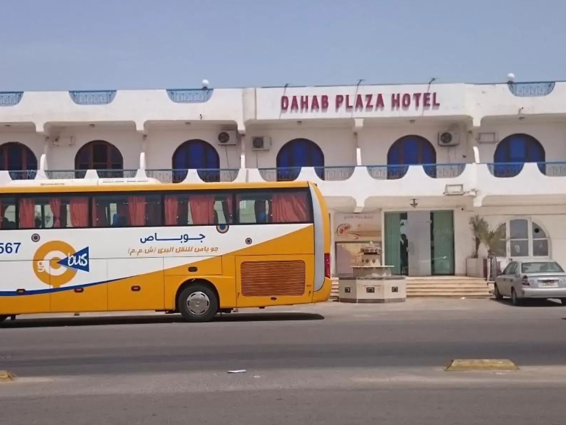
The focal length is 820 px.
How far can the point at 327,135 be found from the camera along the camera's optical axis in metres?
34.9

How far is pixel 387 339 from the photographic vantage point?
15677mm

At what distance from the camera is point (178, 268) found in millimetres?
21133

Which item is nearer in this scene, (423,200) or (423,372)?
(423,372)

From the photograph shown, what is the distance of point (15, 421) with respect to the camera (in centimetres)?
866

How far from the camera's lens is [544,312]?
22720 millimetres

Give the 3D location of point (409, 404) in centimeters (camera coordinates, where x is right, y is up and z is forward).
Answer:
(143, -217, 920)

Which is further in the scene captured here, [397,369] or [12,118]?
[12,118]

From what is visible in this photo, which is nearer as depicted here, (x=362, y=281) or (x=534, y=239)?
(x=362, y=281)

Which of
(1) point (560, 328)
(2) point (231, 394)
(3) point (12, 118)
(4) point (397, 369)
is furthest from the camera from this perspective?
(3) point (12, 118)

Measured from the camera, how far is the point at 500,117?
111ft

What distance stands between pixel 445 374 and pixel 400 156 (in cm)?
2401

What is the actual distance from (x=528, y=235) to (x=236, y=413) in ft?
92.1

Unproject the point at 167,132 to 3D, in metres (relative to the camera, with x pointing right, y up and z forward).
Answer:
(-4.90, 3.41, 34.79)

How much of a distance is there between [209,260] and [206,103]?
13487 mm

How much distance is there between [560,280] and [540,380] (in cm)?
1562

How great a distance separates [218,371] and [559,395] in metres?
4.94

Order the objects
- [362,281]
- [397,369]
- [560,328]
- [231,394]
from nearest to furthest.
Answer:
1. [231,394]
2. [397,369]
3. [560,328]
4. [362,281]

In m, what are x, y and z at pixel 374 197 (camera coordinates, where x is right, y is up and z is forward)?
(3.72, 0.60, 33.37)

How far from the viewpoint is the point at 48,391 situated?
1068 cm

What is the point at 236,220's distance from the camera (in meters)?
21.2

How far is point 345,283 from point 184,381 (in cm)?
1799

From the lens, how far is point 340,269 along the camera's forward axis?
1360 inches
